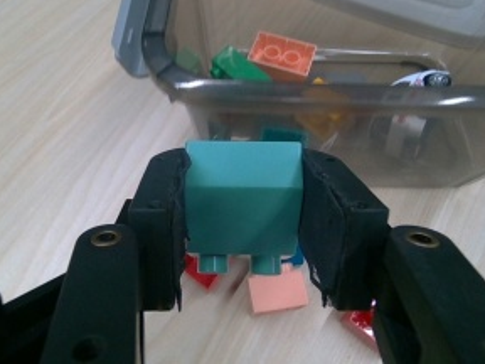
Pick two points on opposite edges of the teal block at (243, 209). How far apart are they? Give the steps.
Physical size ≈ 3.4 cm
Opposite edges: (243, 142), (243, 255)
Size in the image = 255 − 142 = 113 px
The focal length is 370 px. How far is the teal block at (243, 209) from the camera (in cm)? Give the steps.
Depth = focal length × physical size ÷ size in the image = 370 × 3.4 ÷ 113 = 11.1 cm
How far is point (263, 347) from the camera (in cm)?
22.1
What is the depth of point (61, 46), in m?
0.340
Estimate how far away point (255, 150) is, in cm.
11.0
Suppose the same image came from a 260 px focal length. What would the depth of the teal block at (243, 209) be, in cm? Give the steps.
Depth = focal length × physical size ÷ size in the image = 260 × 3.4 ÷ 113 = 7.8 cm
